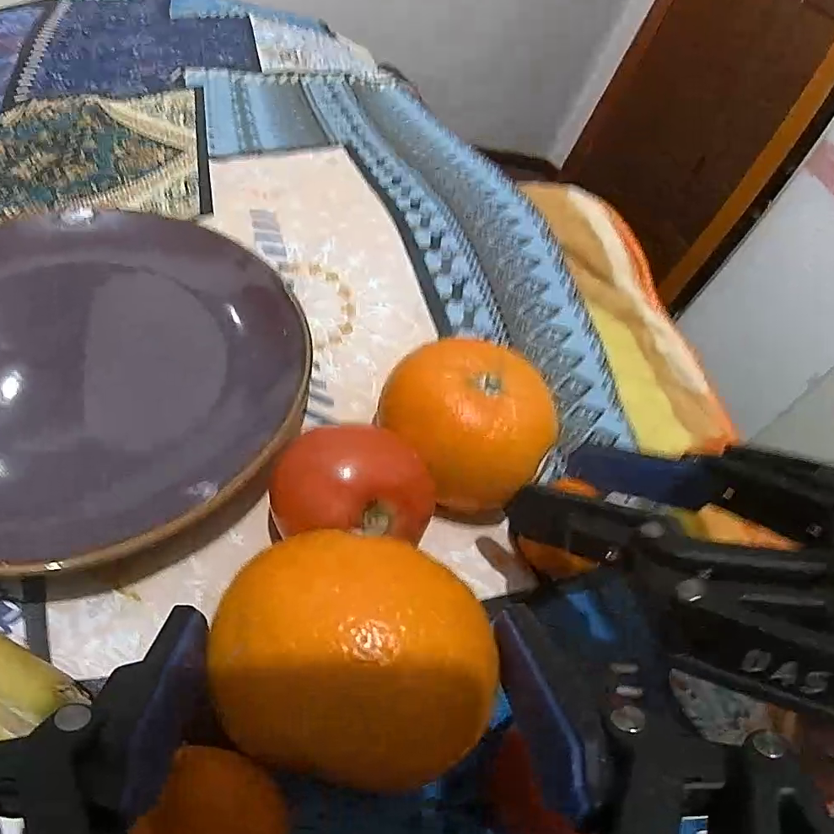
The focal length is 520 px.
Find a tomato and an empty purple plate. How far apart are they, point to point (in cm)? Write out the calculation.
Tomato: at (351, 482), depth ≈ 13.5 cm
Empty purple plate: at (68, 394), depth ≈ 16.4 cm
Gap across the image ≈ 10.7 cm
Depth gap = 16.4 - 13.5 = 2.9 cm
Distance = sqrt(gap across the image^2 + depth gap^2) = sqrt(10.7^2 + 2.9^2) = 11.1 cm
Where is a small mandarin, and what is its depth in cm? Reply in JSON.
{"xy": [207, 815], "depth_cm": 8.5}
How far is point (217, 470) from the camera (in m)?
0.149
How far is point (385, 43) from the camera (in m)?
1.139
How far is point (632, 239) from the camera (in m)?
0.267
